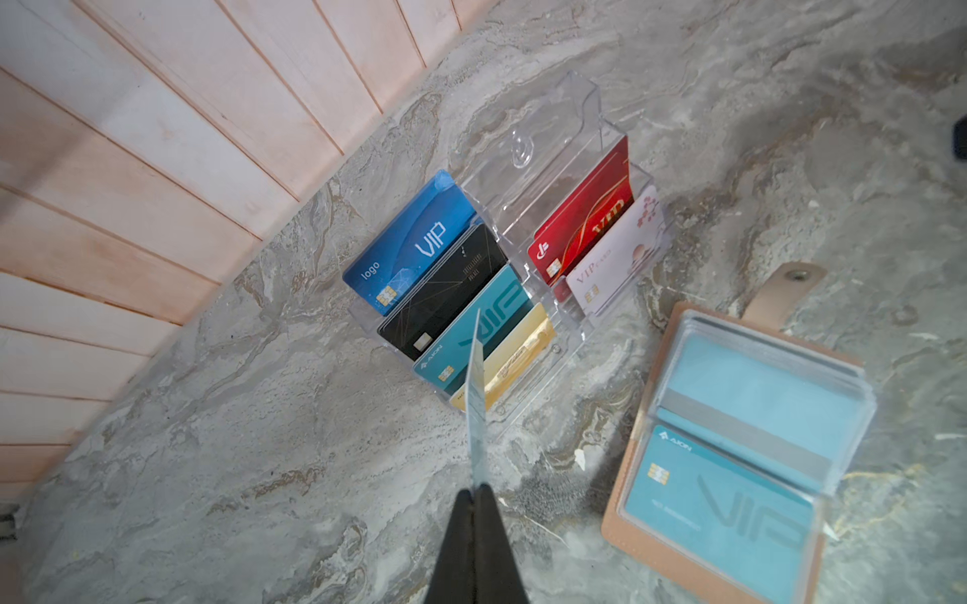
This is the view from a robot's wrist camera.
> A tight bounding box around the blue-grey credit card near x=404, y=250 must grow to also include the red credit card near x=599, y=200. Which side edge has to be pushed outward, the right or left one? Return JSON.
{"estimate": "right"}
> If the image were rotated 90 degrees clockwise, would the red credit card near x=599, y=200 be below or above the blue-grey credit card near x=404, y=250? Return JSON.
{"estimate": "below"}
